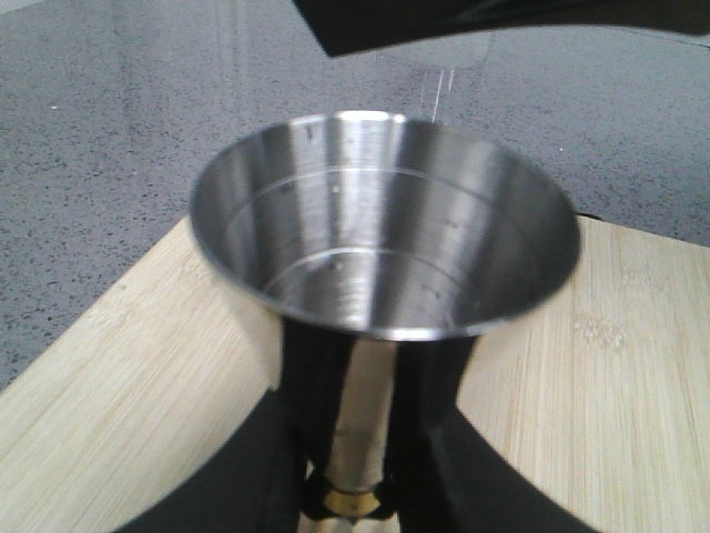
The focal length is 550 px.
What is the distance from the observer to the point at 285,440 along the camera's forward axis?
0.08 metres

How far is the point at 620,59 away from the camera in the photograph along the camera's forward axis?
0.56 m

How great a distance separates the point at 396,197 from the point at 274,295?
0.03 meters

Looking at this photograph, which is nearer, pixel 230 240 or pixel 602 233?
pixel 230 240

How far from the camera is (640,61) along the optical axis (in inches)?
21.90

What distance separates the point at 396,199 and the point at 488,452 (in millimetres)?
47

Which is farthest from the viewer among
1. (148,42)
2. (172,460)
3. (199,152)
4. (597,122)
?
(148,42)

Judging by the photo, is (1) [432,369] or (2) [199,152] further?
(2) [199,152]

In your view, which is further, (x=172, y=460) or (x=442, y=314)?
(x=172, y=460)

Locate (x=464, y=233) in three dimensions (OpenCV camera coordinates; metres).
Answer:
(0.021, -0.002, 0.103)

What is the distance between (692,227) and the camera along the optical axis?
327 millimetres

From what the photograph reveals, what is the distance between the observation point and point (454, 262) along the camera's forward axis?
108 mm

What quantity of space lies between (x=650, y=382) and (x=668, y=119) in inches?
12.73

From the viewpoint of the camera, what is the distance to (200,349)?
0.643ft

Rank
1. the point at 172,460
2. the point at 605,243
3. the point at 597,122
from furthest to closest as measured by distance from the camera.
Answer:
the point at 597,122, the point at 605,243, the point at 172,460

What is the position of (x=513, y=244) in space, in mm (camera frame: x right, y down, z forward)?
(27, 0, 93)

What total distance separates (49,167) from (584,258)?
0.950ft

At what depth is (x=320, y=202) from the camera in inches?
4.05

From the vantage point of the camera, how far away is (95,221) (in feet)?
0.91

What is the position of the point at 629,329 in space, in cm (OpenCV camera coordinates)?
(11.2, 3.5, 22.6)

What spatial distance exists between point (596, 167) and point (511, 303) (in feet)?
1.06

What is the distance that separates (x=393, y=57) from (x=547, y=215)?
450mm

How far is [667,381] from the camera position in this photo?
0.675 ft
